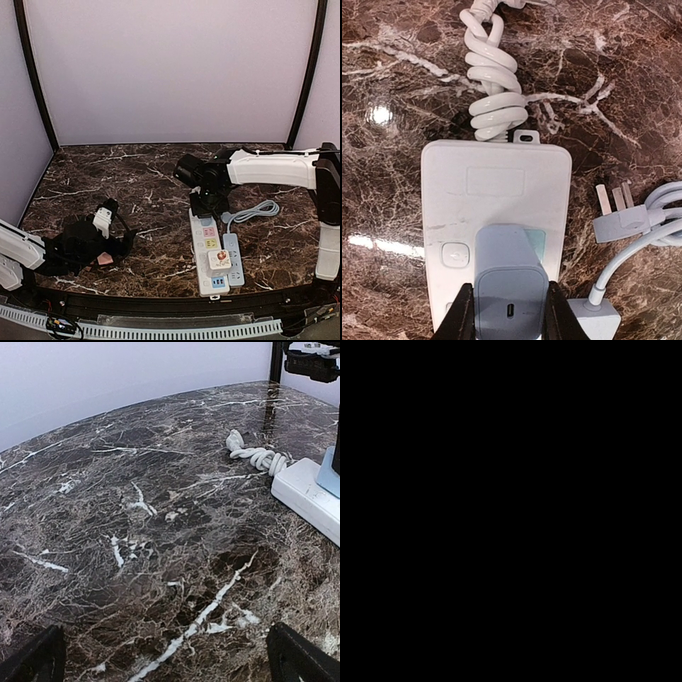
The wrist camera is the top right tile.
what is the distance from camera to the spot at pixel (432, 127) minus the distance to the pale blue plug at pixel (510, 284)
I need it in centimeters. No need to be exact.
7

what is the distance from camera to the spot at pixel (645, 259) minus the distance to the spot at pixel (489, 276)
I need it in centimeters. No need to be exact.
9

what is the distance from camera to the spot at pixel (677, 156) minus the distance to the spot at pixel (559, 297)
I need it in centimeters. No need to be exact.
8

what is the distance from camera to the spot at pixel (646, 295) minus the distance to the spot at pixel (501, 255)
I need it in centimeters. No need to be exact.
9

